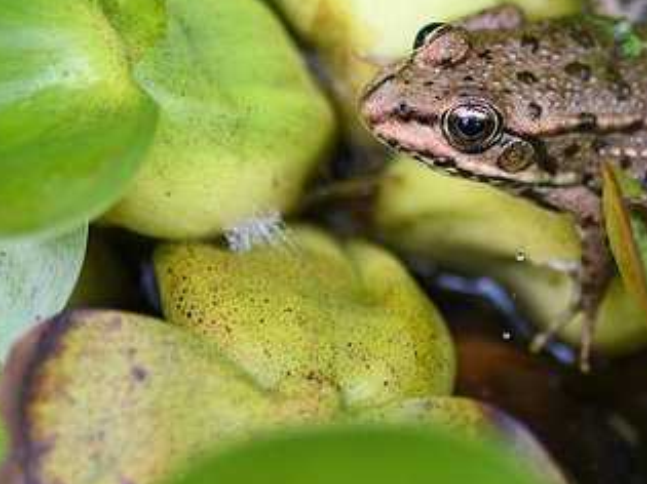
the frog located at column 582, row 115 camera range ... 12.9 inches
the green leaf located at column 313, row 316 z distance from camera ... 11.2 inches
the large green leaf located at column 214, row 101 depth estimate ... 11.5 inches
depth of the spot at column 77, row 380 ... 10.2 inches
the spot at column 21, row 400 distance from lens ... 10.0 inches
